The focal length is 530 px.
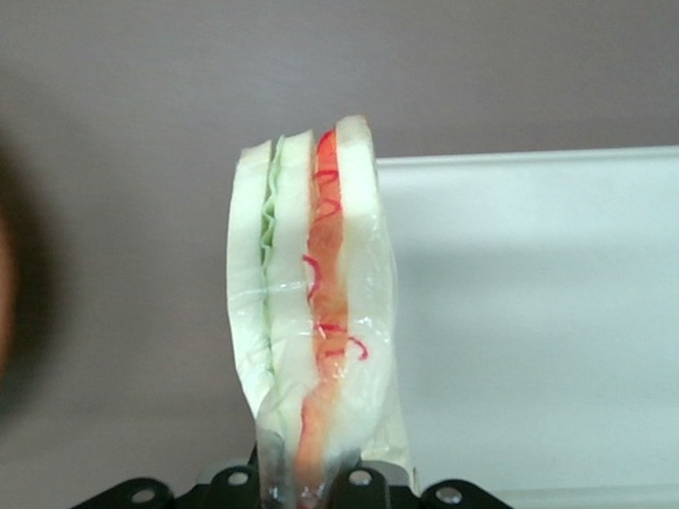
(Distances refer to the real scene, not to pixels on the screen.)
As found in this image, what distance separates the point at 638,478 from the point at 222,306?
1.083 feet

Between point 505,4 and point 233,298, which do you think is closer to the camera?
point 233,298

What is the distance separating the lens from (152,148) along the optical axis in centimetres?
35.5

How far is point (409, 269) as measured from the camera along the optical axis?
0.36m

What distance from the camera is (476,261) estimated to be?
1.178 ft

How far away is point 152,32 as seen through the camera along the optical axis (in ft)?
1.12

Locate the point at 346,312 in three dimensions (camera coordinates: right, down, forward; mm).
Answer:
(2, 15, 140)

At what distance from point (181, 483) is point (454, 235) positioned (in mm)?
272

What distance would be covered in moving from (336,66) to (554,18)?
14.0cm

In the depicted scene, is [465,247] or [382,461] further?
[465,247]

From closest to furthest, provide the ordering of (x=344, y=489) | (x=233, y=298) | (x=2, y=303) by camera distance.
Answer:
1. (x=344, y=489)
2. (x=233, y=298)
3. (x=2, y=303)

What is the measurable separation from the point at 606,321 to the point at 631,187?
9.3 cm

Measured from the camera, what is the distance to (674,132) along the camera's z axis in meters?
0.34

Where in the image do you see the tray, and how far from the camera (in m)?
(571,329), 0.365 m

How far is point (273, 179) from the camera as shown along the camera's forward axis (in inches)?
6.39

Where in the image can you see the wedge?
(313, 340)

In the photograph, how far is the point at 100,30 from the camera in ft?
1.13

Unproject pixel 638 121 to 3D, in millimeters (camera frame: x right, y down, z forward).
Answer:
(195, -87, 341)

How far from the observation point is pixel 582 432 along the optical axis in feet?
1.24
